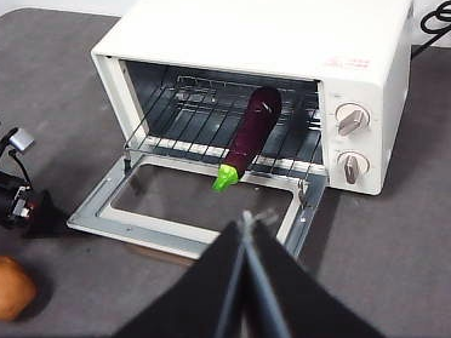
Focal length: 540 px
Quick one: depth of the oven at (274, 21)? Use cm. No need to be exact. 67
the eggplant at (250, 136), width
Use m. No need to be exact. 0.04
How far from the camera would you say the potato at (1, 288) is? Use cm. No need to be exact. 61
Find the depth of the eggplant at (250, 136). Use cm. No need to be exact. 66
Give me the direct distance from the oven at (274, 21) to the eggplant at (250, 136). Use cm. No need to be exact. 14
